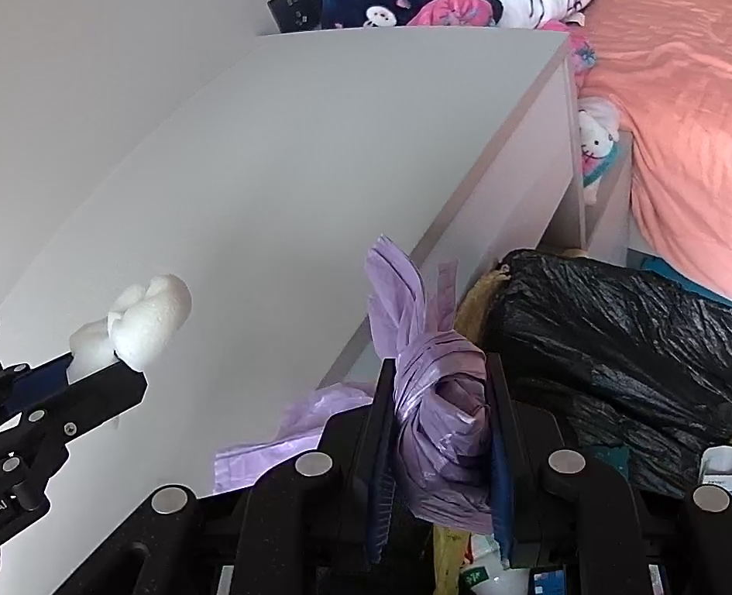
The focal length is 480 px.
Q: am i right that the black-lined trash bin @ (675,354) is further from camera than the knotted purple bag @ (442,431)
Return a boolean.
A: true
Q: am i right that the point at (658,61) is further from camera than the point at (173,221)
Return a boolean.
A: true
Q: Ranking the point at (460,489) and the point at (178,452) by distance from the camera, which comes out farther?
A: point at (178,452)
Q: I'm trying to tell which is farther from the camera, the point at (197,280) or the point at (72,290).
A: point at (72,290)
Q: For this image, determine the depth of the point at (578,358). I need it in cm. No need to be exact.
A: 39
Q: Based on this photo, what's the distance between the point at (72,290) and the point at (173,221) in cm? No need to be exact.
A: 14
Q: distance the knotted purple bag @ (442,431) and the black-lined trash bin @ (675,354)
I need it in cm. No need to be exact.
A: 28
